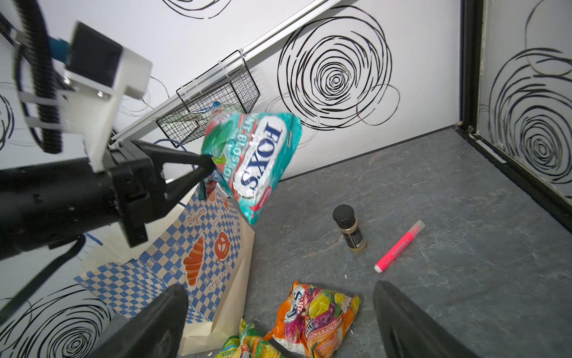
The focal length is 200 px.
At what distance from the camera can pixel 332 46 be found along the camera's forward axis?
1.806 feet

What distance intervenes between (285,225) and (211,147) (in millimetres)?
407

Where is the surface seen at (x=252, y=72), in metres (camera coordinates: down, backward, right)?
(-0.307, -0.628, -0.086)

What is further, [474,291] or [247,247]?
[247,247]

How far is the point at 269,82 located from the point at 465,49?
1.676 feet

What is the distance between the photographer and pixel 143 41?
624 mm

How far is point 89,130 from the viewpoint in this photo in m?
0.149

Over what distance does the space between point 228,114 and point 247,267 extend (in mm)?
381

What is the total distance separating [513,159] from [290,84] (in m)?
0.587

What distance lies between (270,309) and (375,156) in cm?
50.1

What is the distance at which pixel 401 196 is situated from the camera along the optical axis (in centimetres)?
47.9

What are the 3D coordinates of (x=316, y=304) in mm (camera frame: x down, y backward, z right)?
(199, -336, 62)

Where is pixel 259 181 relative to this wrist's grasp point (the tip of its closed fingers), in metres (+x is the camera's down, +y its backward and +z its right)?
(-0.046, -0.121, -0.021)

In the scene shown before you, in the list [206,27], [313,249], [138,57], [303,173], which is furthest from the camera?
[303,173]

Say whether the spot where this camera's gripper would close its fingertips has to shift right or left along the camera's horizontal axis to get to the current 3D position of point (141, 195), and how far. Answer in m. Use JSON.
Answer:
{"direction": "left", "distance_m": 0.114}

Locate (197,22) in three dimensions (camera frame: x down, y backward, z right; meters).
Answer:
(-0.412, -0.568, -0.236)

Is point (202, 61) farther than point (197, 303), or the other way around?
point (202, 61)

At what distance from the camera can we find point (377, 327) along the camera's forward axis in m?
0.320

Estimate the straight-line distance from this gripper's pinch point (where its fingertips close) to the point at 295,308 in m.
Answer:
0.342

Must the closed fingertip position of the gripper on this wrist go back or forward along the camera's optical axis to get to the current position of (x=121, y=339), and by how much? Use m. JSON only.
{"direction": "back", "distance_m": 0.032}

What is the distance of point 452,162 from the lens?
0.485 m

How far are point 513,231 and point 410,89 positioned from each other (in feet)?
1.322

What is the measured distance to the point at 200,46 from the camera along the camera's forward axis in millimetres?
603

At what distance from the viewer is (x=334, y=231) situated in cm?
49.5

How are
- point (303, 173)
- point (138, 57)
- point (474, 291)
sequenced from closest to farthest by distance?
1. point (138, 57)
2. point (474, 291)
3. point (303, 173)

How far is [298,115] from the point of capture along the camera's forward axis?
68.2 cm

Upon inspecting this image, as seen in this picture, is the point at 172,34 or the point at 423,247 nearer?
the point at 423,247
